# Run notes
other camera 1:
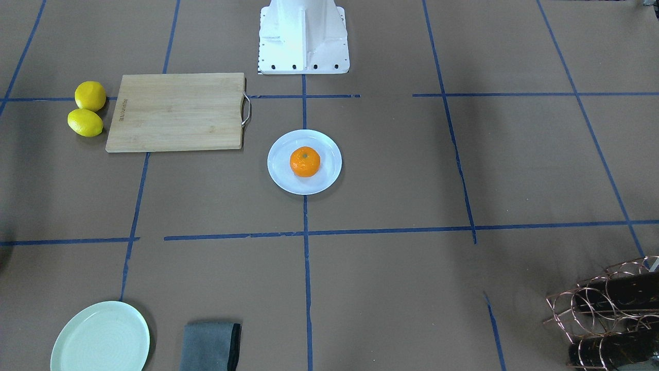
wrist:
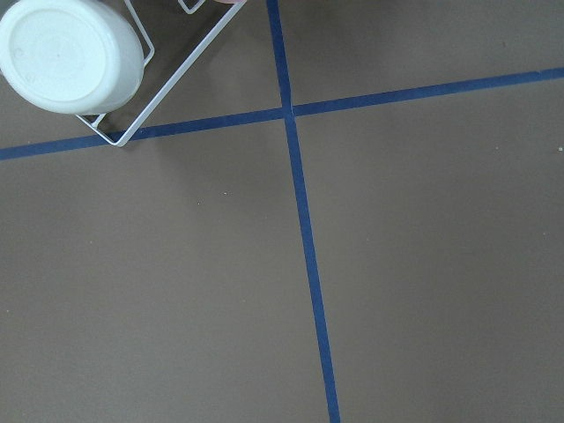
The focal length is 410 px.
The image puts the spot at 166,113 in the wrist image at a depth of 14.3 in.
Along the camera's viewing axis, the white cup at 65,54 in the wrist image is 8.0 in out.
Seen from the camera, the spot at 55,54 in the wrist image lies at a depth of 7.9 in.
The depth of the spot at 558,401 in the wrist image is 15.4 in.
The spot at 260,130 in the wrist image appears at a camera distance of 14.4 in.
